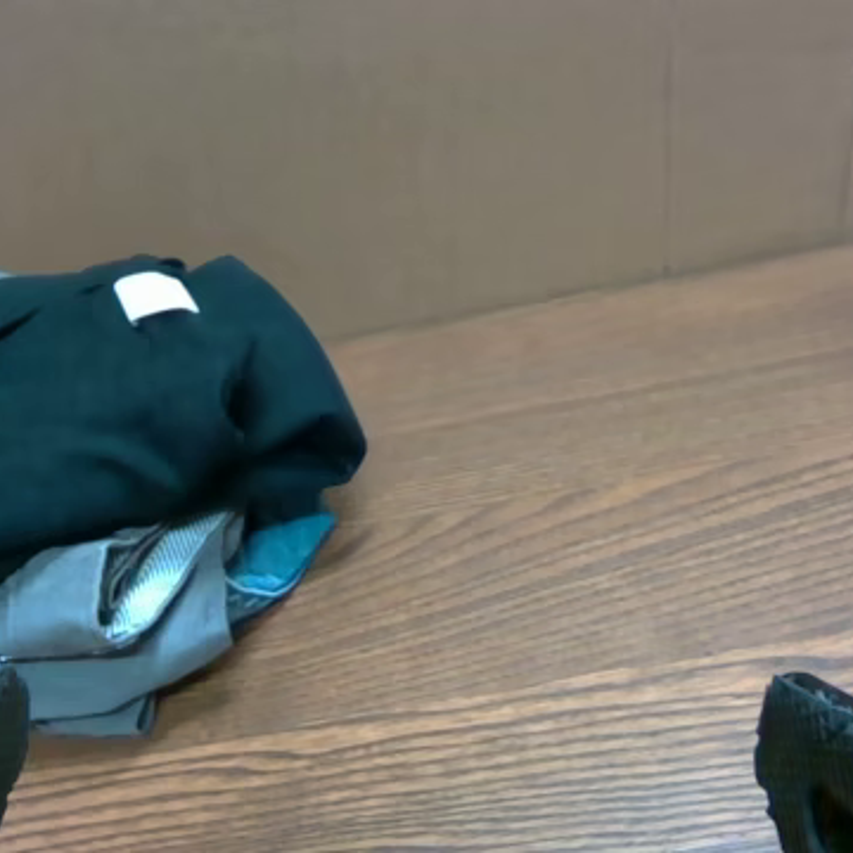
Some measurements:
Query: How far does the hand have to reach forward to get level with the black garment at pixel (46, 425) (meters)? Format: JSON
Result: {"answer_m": 0.197}
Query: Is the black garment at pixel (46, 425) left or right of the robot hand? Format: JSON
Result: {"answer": "left"}
